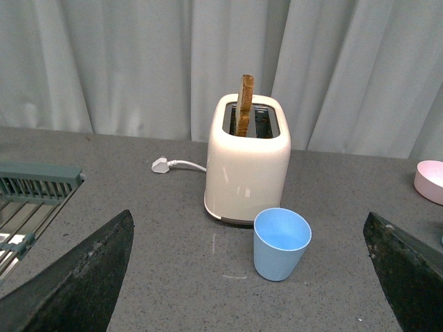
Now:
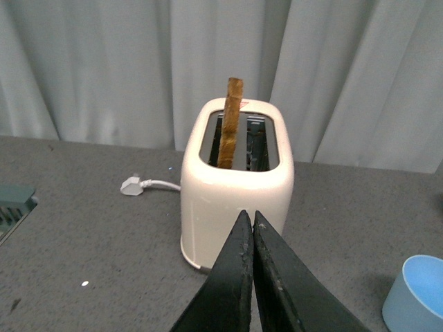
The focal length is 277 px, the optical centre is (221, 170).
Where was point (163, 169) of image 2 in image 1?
[183, 155]
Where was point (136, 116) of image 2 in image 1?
[159, 112]
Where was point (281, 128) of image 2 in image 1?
[280, 114]
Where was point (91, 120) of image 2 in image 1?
[121, 116]
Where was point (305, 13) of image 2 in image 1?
[297, 29]
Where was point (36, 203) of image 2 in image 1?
[83, 179]
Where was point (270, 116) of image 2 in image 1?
[272, 106]
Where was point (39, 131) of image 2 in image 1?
[77, 125]
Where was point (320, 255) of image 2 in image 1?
[312, 214]
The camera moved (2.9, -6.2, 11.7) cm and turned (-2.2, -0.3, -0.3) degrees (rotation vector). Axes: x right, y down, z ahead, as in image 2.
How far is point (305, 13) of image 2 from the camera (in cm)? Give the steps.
Same point in image 1: (297, 29)
Lens distortion: small
Without the rotation = (297, 29) rotated by (2.2, 0.3, 0.3) degrees = (301, 16)
Shift in x = 301 - 305 = -4 px, too small to triangulate
Depth: about 42.2 cm
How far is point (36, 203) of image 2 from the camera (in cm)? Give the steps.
Same point in image 1: (83, 179)
Lens distortion: small
Without the rotation = (83, 179) rotated by (2.2, 0.3, 0.3) degrees = (85, 168)
Shift in x = 85 - 36 = 49 px
Pixels from centre = 85 - 221 = -136 px
Depth = (focal length * move right - pixels from centre * move ahead) / shift = (277 * 2.9 - (-136) * 11.7) / 49 = (803.3 - (-1591.2)) / 49 = 2394.5 / 49 = 48.9 cm
